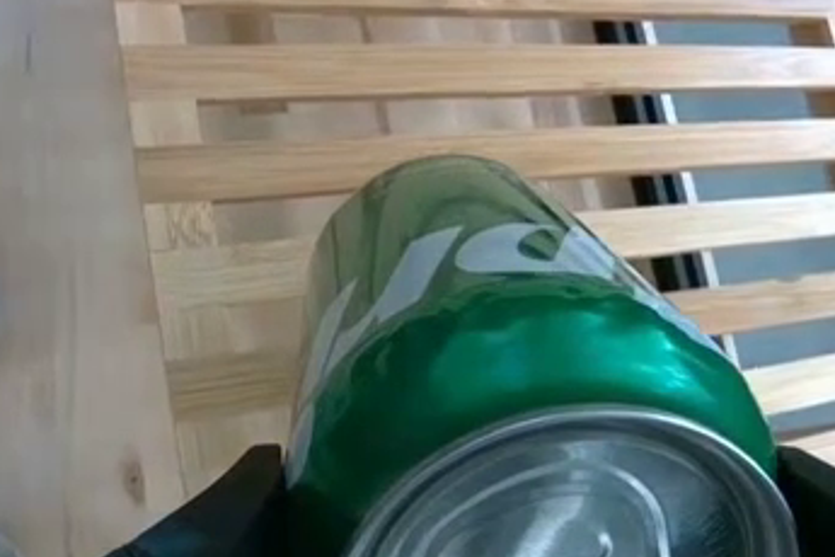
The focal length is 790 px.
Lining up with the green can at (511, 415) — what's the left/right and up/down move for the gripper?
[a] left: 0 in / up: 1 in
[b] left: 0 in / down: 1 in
a
